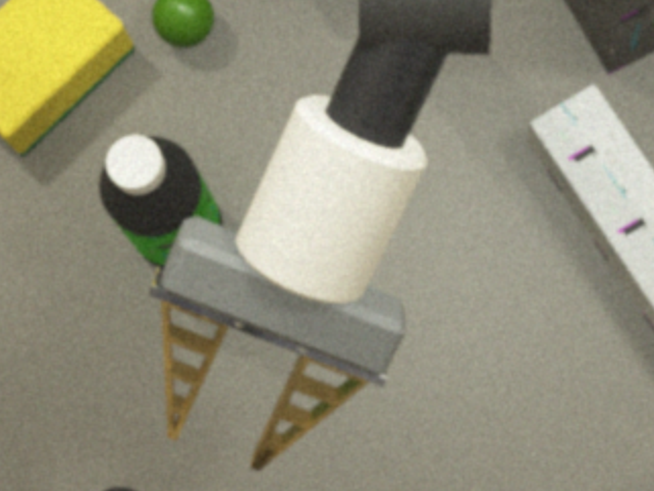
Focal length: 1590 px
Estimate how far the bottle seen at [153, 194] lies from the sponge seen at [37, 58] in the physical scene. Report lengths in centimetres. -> 16.2
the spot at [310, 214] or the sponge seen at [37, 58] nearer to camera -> spot at [310, 214]
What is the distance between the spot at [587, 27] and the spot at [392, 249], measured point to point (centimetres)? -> 18.7
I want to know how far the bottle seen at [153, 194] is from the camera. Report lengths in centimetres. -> 89.6
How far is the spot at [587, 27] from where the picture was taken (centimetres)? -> 100.1
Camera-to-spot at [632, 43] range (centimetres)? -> 97.4
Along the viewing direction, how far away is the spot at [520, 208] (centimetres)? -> 99.1
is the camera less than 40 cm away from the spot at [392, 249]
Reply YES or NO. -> NO
